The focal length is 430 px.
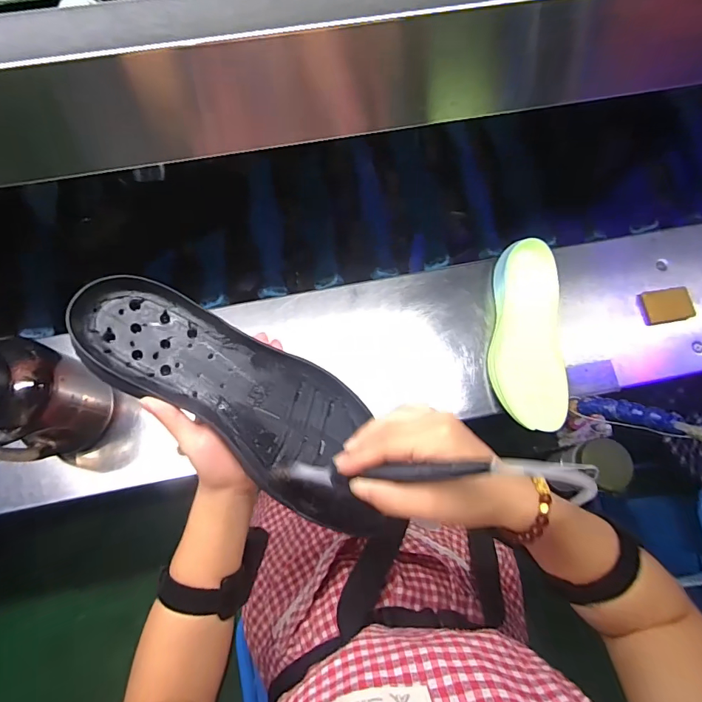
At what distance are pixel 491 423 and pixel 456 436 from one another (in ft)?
1.793

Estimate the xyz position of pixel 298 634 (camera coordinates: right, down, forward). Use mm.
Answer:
(-55, 294, 446)

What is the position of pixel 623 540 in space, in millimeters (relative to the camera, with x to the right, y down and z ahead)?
(206, 143, 325)

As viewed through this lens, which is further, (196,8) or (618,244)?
(618,244)

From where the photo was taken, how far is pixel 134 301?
35.3cm

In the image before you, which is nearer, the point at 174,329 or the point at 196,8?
the point at 196,8

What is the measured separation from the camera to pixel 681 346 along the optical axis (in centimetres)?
67.7

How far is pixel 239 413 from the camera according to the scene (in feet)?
1.191

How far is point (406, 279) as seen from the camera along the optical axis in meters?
0.679

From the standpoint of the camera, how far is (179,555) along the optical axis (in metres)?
0.367

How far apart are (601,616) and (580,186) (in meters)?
0.712

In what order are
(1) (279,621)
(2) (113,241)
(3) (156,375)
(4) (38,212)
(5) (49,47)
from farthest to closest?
1. (4) (38,212)
2. (2) (113,241)
3. (1) (279,621)
4. (3) (156,375)
5. (5) (49,47)

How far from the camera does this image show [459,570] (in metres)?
0.475

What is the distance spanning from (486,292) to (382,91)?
1.264 feet

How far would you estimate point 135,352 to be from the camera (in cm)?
34.5

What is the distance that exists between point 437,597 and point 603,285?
53.3 centimetres

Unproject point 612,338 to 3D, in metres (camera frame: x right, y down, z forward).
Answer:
(0.408, -0.019, 0.673)

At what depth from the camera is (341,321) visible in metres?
0.650

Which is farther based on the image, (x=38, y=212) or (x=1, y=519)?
(x=1, y=519)

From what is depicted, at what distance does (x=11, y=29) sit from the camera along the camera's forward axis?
256 millimetres

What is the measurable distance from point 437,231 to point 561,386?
367mm

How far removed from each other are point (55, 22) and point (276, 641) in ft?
1.831

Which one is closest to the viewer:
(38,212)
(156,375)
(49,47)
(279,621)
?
(49,47)
